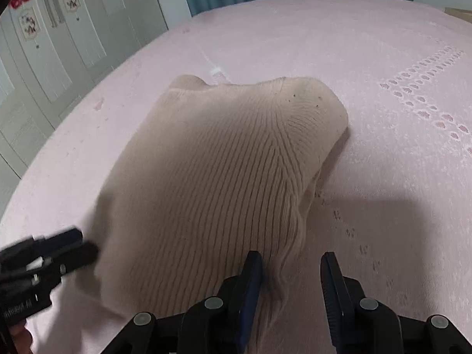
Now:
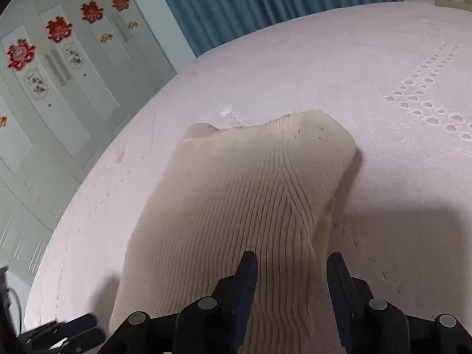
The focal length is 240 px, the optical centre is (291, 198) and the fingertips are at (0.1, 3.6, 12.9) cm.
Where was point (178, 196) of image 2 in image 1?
[159, 143]
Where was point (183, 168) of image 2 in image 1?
[166, 118]
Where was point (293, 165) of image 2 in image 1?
[287, 129]
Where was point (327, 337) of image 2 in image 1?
[299, 305]
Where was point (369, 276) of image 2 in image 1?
[346, 249]
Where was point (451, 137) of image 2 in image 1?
[440, 133]
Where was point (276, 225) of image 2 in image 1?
[265, 187]
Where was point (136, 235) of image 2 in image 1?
[109, 184]
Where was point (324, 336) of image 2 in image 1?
[296, 305]
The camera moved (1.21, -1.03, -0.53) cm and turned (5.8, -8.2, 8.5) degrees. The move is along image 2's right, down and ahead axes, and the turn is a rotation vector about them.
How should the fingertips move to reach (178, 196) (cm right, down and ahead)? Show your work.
Match in image 1: (159, 143)
Lens distortion: too large to triangulate
Depth ≈ 19.6 cm
Right of the camera ≈ -10.0 cm
Down from the camera ≈ -0.2 cm
From the fingertips = (right, down, depth) − fingertips = (-10.0, -0.2, 19.6) − (0.1, 3.6, 12.9) = (-10.1, -3.8, 6.7) cm
Between the fingers? no
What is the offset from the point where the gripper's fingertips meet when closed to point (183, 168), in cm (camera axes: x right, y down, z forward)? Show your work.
Match in image 1: (166, 118)
Lens distortion: too large to triangulate
Depth ≈ 23.1 cm
Right of the camera ≈ -11.3 cm
Down from the camera ≈ -3.2 cm
From the fingertips = (right, down, depth) − fingertips = (-11.3, -3.2, 23.1) − (0.1, 3.6, 12.9) = (-11.4, -6.8, 10.2) cm
Between the fingers? no
